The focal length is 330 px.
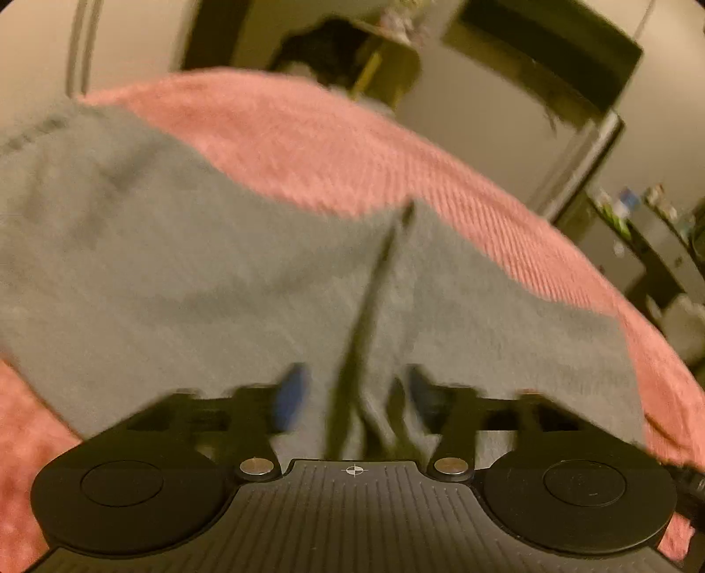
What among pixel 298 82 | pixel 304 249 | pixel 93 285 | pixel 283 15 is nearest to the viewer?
pixel 93 285

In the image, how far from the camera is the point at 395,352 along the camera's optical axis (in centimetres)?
17.3

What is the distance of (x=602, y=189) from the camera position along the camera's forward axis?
1330 millimetres

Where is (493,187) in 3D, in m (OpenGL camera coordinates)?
(0.254, 0.191, -0.542)

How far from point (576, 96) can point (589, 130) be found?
19.6cm

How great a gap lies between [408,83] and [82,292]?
193.6 centimetres

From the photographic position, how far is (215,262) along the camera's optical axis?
176 millimetres

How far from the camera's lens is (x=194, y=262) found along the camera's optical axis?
171 millimetres

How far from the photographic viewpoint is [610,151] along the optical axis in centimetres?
109.9

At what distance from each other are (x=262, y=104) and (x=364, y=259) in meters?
0.34

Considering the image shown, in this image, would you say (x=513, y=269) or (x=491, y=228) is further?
(x=491, y=228)

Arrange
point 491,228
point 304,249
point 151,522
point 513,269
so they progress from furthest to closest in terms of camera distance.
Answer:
1. point 491,228
2. point 513,269
3. point 304,249
4. point 151,522

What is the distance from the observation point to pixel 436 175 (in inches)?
17.94

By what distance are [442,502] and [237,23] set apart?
2667 millimetres

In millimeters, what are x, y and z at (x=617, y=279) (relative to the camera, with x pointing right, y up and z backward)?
(1281, 66, -1230)

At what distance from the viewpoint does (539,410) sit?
0.08 meters

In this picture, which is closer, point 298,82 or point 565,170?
point 298,82

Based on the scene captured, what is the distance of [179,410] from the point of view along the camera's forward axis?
0.08 meters

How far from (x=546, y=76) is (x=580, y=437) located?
1.93 m

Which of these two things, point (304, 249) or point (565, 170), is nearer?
point (304, 249)

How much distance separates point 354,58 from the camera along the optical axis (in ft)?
4.72

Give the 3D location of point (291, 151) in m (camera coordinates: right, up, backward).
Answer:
(-0.070, 0.158, -0.343)

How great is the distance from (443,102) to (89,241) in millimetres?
1878
